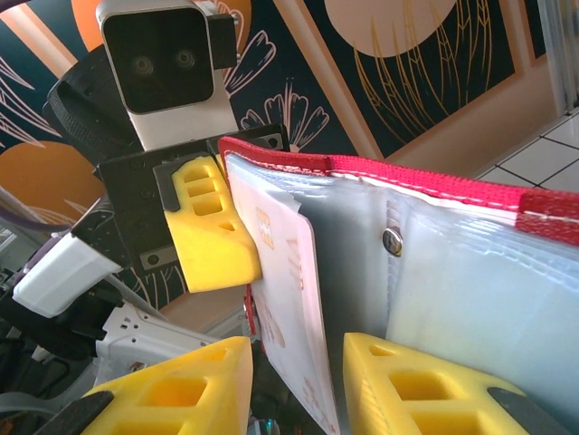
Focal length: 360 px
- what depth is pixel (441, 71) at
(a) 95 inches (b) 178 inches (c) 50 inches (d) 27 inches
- (d) 27 inches
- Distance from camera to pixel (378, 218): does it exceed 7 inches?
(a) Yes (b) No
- (b) No
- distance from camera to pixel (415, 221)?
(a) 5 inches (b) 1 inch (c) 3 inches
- (c) 3 inches
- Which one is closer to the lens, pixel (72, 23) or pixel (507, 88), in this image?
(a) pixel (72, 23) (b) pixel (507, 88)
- (a) pixel (72, 23)
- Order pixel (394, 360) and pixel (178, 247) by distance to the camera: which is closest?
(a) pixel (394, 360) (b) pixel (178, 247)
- (a) pixel (394, 360)
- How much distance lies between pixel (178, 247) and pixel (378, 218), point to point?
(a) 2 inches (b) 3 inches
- (b) 3 inches
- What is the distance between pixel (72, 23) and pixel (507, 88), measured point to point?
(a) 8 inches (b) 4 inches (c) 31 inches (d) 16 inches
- (c) 31 inches
